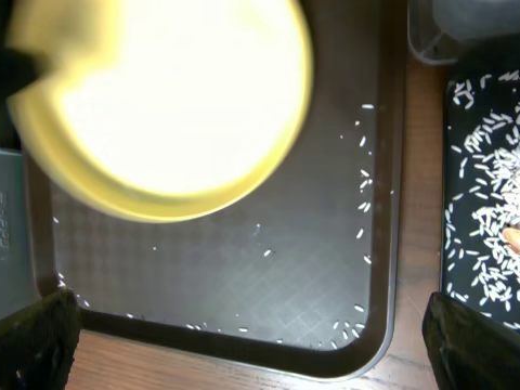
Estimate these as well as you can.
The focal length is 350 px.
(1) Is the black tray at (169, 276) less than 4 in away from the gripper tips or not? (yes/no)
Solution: No.
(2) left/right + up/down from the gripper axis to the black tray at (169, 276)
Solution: Left by 2.5 in, down by 4.1 in.
